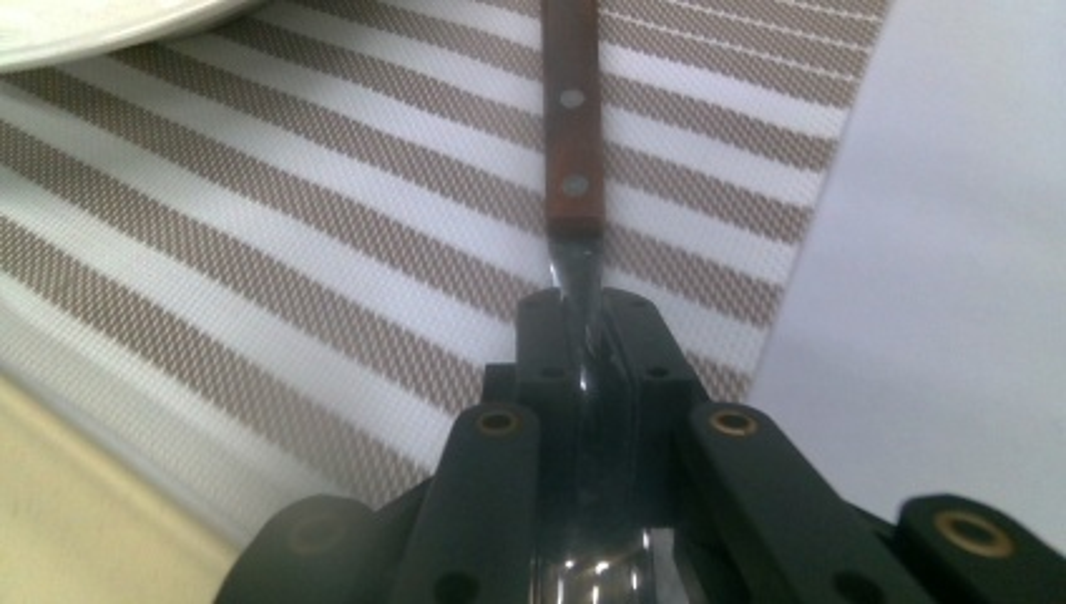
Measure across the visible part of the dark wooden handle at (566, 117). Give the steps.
Actual size ≈ 1.3 cm
Opposite edges: (547, 118), (600, 117)
Apparent size = √((600 − 547)² + (118 − 117)²) = 53 px
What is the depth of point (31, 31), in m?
0.117
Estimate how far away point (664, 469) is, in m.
0.069
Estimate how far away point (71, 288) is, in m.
0.130
